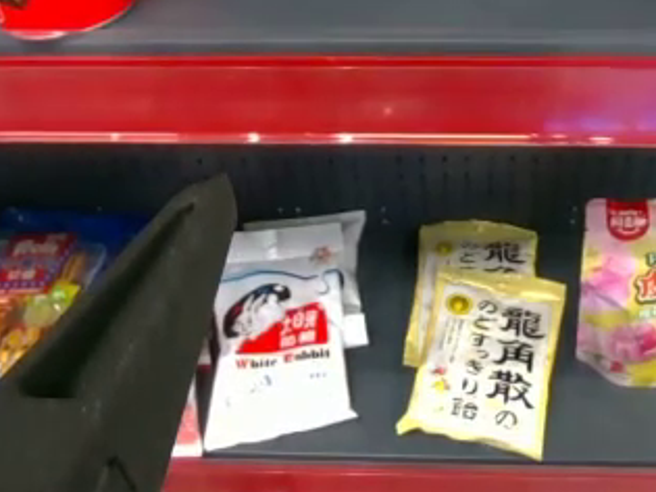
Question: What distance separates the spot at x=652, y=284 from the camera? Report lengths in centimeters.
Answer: approx. 56.2 centimeters

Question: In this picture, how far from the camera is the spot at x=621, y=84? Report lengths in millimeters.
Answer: approx. 293 millimeters

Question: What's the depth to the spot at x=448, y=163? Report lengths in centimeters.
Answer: approx. 76.4 centimeters

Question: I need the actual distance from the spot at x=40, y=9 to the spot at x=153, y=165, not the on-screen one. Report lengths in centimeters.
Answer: approx. 50.6 centimeters

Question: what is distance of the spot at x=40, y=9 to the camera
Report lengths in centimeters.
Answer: approx. 33.4 centimeters

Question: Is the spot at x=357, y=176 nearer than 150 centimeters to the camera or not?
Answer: yes

